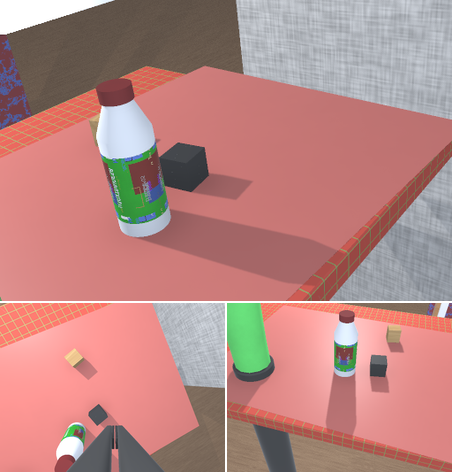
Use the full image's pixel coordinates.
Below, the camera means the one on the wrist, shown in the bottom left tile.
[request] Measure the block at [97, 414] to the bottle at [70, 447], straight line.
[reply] 99 mm
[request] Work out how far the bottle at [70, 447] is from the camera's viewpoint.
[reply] 217 mm
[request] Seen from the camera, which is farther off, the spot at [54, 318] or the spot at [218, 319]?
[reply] the spot at [218, 319]
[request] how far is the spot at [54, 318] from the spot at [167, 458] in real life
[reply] 1599 mm
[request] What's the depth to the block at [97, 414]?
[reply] 299 mm
